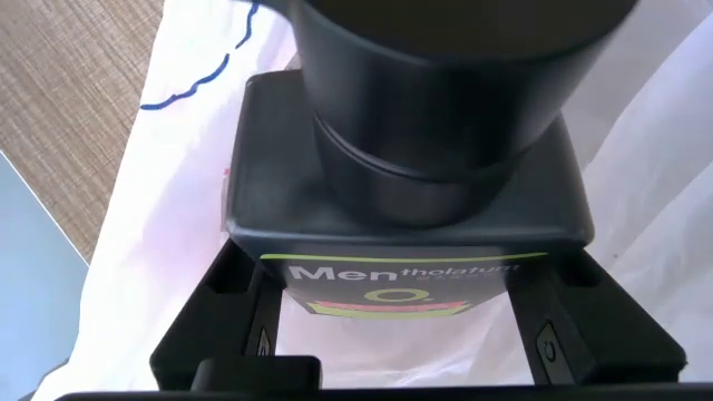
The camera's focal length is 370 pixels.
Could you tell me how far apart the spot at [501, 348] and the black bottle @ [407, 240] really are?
Approx. 155 millimetres
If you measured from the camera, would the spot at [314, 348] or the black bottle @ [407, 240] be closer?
The black bottle @ [407, 240]
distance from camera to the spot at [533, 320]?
Approx. 88 millimetres
